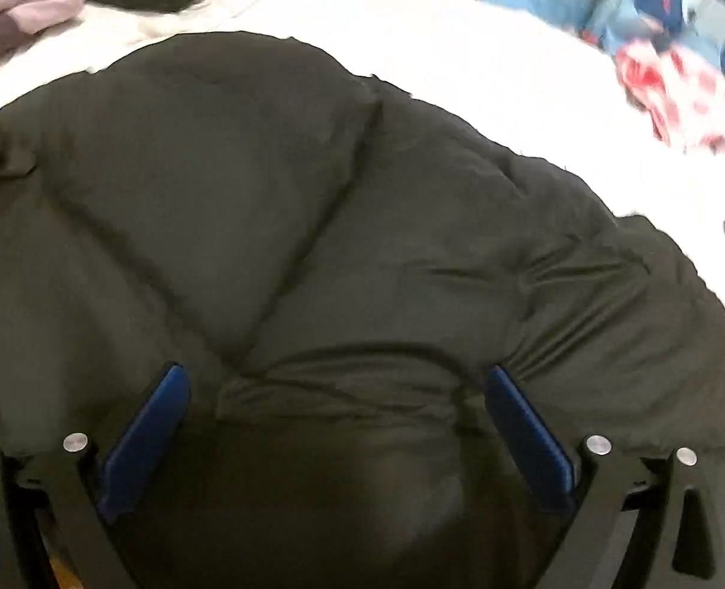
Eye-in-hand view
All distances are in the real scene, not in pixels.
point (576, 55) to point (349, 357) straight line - 88.7 cm
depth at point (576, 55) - 60.0 cm
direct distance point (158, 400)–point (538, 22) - 101.8 cm
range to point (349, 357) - 12.6 cm
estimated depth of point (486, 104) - 44.7 cm
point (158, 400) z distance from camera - 8.6 cm
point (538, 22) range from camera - 64.4 cm
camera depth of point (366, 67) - 47.7 cm
